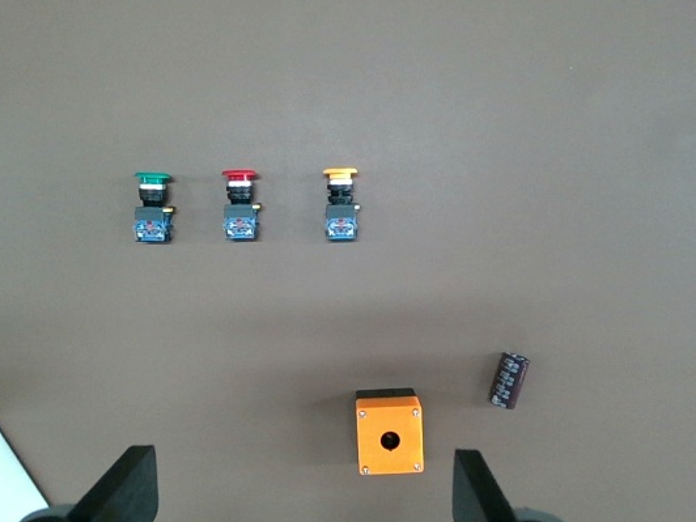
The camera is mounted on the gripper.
**Question:** Estimate how much forward motion is left before the fingertips draw level with the orange box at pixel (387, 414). In centimetres, please.
**Answer:** Approximately 38.3 cm

**Question:** What is the lateral distance, with direction, from the gripper tips to the orange box, in centimetres?
**Answer:** 6.3 cm right

